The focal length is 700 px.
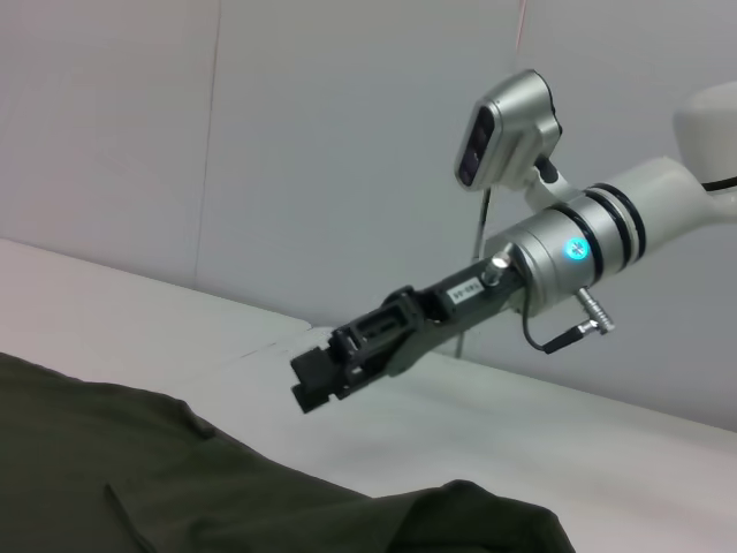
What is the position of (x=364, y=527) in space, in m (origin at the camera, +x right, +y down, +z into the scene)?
(0.002, 0.134, 0.383)

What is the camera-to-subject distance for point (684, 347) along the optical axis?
0.735 m

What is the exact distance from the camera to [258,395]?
629mm

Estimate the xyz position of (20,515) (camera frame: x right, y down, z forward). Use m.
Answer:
(-0.191, 0.132, 0.397)

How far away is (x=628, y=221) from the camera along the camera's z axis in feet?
1.537

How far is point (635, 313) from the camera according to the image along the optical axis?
74.9 cm

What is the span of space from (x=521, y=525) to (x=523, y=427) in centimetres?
23.8

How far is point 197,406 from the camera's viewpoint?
589 millimetres

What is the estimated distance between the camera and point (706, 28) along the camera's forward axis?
67.3 centimetres

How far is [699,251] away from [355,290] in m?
0.386

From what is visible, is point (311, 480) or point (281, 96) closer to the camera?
point (311, 480)

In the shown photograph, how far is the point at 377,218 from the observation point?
84.7 centimetres

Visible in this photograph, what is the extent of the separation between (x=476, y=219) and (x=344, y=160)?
0.177 m

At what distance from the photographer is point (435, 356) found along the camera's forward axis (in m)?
0.827

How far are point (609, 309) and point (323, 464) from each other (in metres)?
0.398

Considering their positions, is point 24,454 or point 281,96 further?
point 281,96

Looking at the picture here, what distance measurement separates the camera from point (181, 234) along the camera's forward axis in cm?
96.8

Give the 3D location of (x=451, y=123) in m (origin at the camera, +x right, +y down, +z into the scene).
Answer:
(0.102, -0.177, 0.789)

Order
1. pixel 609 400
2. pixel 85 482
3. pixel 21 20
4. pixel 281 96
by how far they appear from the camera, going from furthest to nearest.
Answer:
1. pixel 21 20
2. pixel 281 96
3. pixel 609 400
4. pixel 85 482

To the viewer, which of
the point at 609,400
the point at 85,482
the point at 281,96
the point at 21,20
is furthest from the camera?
the point at 21,20

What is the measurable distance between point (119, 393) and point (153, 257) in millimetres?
464

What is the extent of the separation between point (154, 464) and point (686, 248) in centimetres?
55.4

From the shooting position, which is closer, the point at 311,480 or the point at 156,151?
the point at 311,480
